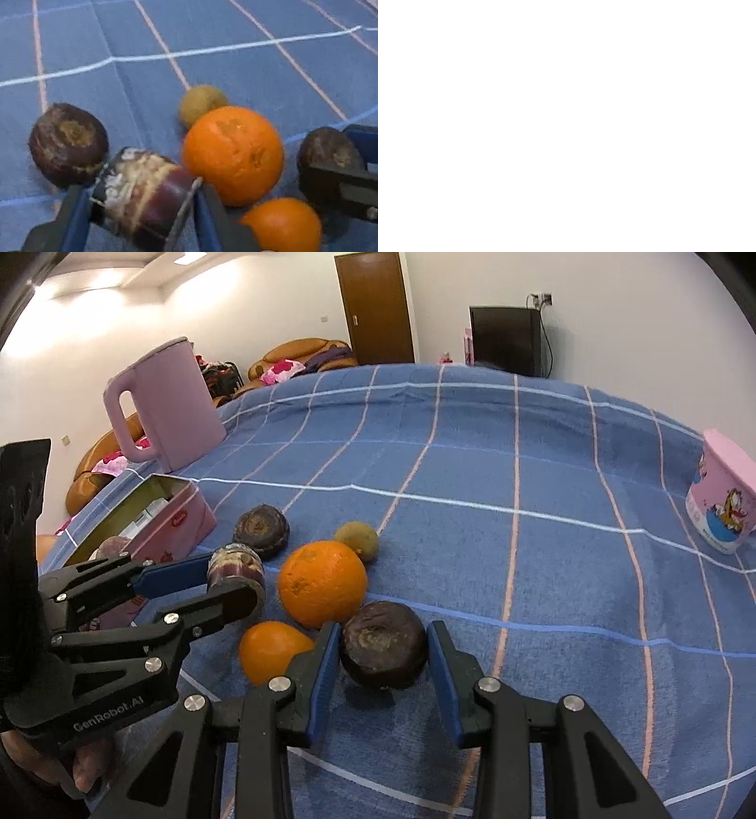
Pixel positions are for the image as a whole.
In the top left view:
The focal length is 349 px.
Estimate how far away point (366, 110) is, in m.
0.200
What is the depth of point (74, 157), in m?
0.148
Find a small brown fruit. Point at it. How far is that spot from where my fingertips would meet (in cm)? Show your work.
Where the fingertips would meet: pixel (140, 198), depth: about 13.1 cm
Small brown fruit: pixel (200, 102), depth: about 17.5 cm
Ahead = object depth - fingertip depth = 17.5 - 13.1 = 4.4 cm
Right of the fingertips: about 3.0 cm
Down from the fingertips: about -3.8 cm
Distance = sqrt(ahead^2 + right^2 + down^2) = sqrt(4.4^2 + 3.0^2 + (-3.8)^2) = 6.5 cm
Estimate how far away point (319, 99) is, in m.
0.210
